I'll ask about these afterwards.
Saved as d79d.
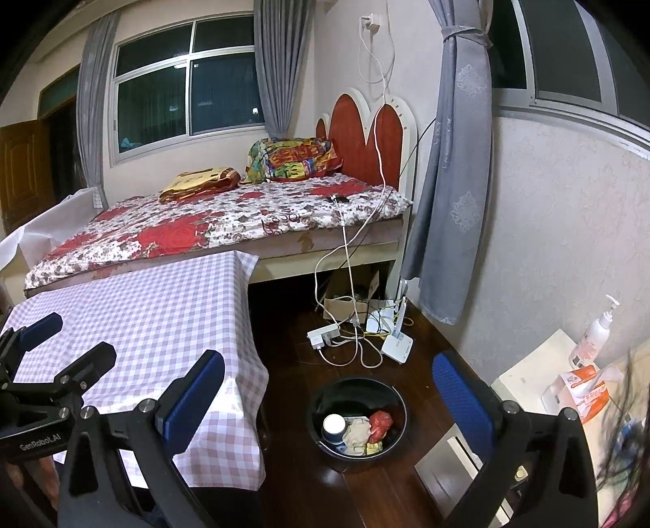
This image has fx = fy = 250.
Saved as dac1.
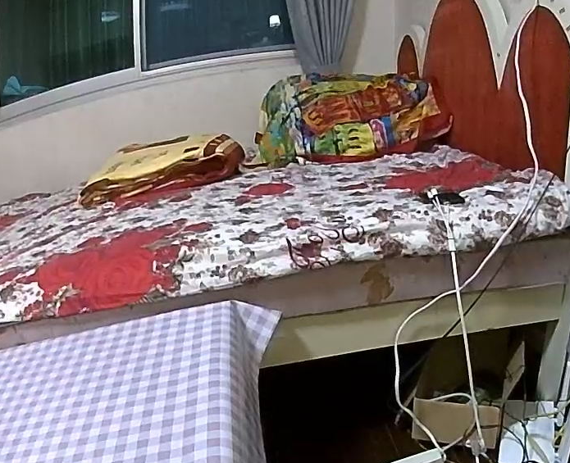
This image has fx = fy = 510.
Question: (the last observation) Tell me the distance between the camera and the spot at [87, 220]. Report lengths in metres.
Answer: 1.322

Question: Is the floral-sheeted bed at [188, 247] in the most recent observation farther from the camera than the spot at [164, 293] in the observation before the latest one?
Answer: Yes

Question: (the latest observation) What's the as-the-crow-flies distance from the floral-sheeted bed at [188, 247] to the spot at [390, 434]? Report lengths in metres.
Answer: 0.627

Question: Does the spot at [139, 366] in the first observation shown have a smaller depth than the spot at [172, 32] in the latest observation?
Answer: Yes

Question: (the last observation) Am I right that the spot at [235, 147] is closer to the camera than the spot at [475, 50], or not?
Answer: No

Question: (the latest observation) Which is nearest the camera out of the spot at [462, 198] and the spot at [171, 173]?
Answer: spot at [462, 198]

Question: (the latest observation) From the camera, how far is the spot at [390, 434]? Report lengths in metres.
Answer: 1.073

